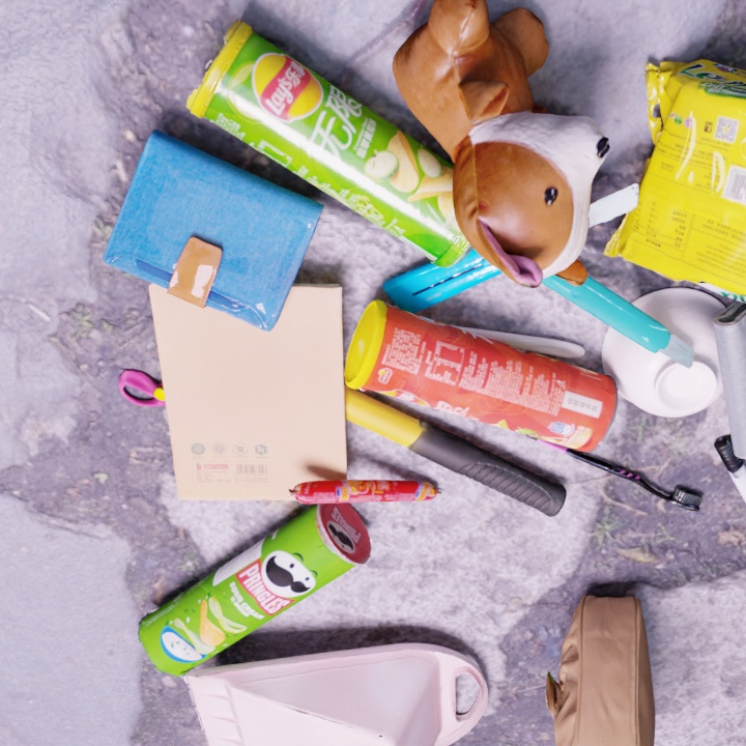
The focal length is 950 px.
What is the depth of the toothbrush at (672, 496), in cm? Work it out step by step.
Opposite edges: (547, 443), (701, 501)
Real size parallel to the image plane ≈ 15.0 cm
Apparent size = √((701 − 547)² + (501 − 443)²) = 165 px
Depth = focal length × real size ÷ apparent size = 950 × 15.0 ÷ 165 = 86.4 cm
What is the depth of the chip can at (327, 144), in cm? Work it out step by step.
Opposite edges: (200, 83), (468, 246)
Real size parallel to the image plane ≈ 22.5 cm
Apparent size = √((468 − 200)² + (246 − 83)²) = 314 px
Depth = focal length × real size ÷ apparent size = 950 × 22.5 ÷ 314 = 68.1 cm
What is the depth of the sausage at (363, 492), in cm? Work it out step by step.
Opposite edges: (290, 493), (436, 488)
Real size parallel to the image plane ≈ 12.7 cm
Apparent size = √((436 − 290)² + (493 − 488)²) = 146 px
Depth = focal length × real size ÷ apparent size = 950 × 12.7 ÷ 146 = 82.6 cm
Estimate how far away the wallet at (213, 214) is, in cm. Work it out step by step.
Opposite edges: (125, 195), (300, 267)
Real size parallel to the image plane ≈ 13.8 cm
Apparent size = √((300 − 125)² + (267 − 195)²) = 189 px
Depth = focal length × real size ÷ apparent size = 950 × 13.8 ÷ 189 = 69.4 cm
